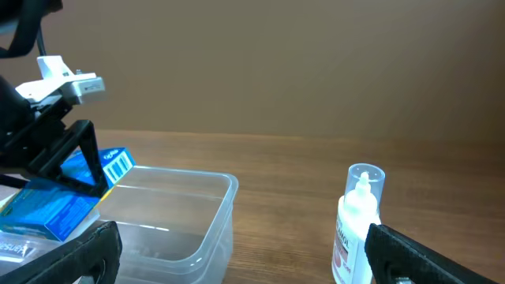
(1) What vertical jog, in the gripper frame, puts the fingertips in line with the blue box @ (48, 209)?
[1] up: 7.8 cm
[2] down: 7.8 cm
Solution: 2
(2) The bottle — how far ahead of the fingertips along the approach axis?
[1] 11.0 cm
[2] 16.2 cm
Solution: 1
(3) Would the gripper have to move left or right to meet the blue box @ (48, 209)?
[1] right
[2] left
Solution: 2
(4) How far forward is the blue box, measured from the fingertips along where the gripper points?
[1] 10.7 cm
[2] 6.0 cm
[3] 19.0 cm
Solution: 1
